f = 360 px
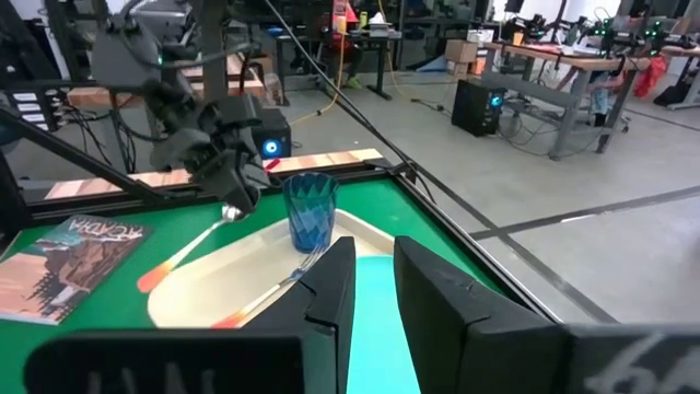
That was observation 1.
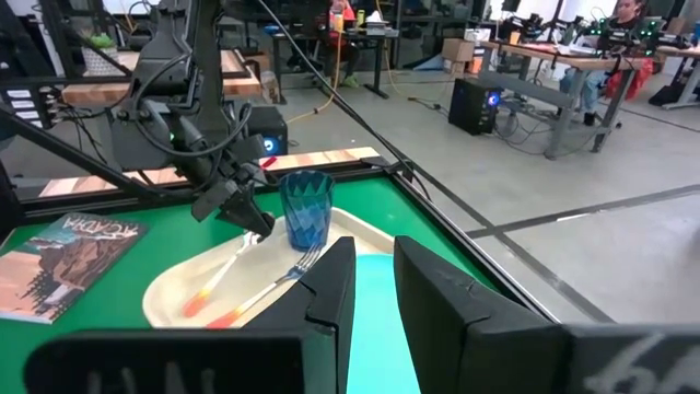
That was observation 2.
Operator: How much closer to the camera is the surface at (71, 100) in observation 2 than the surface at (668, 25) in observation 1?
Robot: 1.80 m
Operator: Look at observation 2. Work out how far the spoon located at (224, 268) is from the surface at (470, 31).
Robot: 5.91 m
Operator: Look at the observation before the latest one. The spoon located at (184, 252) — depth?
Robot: 0.60 m
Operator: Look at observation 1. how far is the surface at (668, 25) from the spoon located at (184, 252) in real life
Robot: 4.54 m
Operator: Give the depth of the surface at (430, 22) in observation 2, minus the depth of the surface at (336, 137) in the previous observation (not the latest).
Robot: 2.01 m
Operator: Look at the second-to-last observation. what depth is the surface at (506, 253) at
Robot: 2.00 m
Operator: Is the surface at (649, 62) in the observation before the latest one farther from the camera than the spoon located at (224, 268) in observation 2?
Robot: Yep
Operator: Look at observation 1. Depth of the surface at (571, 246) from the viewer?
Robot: 2.08 m
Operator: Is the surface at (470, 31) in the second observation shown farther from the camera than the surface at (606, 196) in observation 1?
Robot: Yep
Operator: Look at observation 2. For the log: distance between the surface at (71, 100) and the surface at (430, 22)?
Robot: 5.17 m
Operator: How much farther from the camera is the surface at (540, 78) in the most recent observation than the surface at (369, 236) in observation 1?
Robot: 2.94 m
